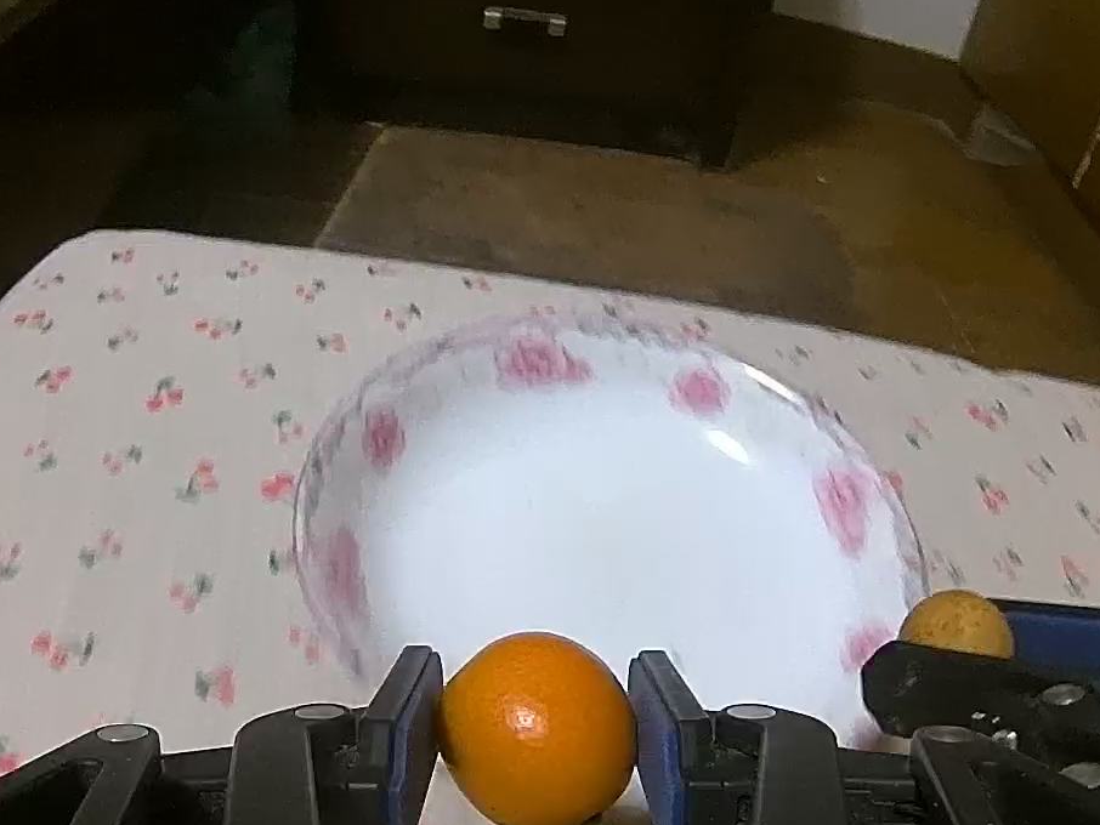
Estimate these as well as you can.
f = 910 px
> Compute the depth of the white floral plate in camera coordinates.
Its depth is about 30.3 centimetres.
> How wide do my fingers need to spread to hold the round orange fruit near (533, 721)?
It's about 3.0 centimetres across.
